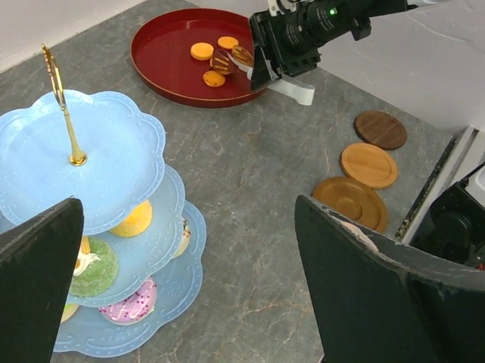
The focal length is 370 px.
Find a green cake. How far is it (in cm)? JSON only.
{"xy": [92, 282], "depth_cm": 33.5}
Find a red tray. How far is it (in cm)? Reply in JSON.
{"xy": [167, 67], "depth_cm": 71.8}
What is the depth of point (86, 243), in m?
0.345
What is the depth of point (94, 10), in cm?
80.1
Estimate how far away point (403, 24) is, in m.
0.635
